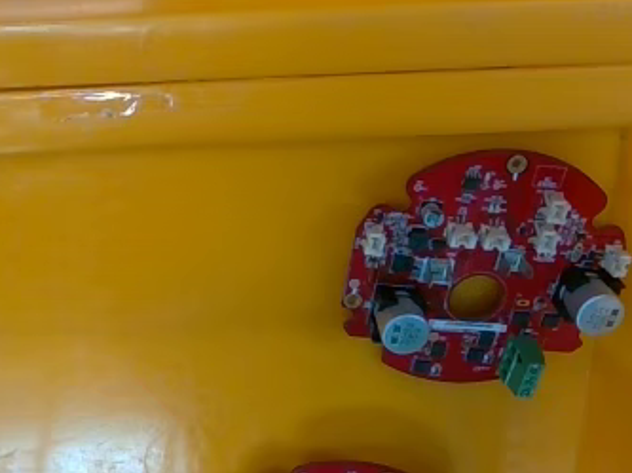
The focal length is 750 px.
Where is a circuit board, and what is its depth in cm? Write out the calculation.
Position in the image: (522, 227)
Endpoints: (345, 310), (593, 226)
Apparent span = √((593 − 345)² + (310 − 226)²) = 262 px
True span ≈ 8.5 cm
Depth = focal length × true span ÷ apparent span = 750 × 8.5 ÷ 262 = 24.3 cm
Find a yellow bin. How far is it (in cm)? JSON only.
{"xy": [95, 46], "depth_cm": 17.0}
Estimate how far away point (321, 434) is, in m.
0.280
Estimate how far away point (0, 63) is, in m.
0.171
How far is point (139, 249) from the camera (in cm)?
25.4
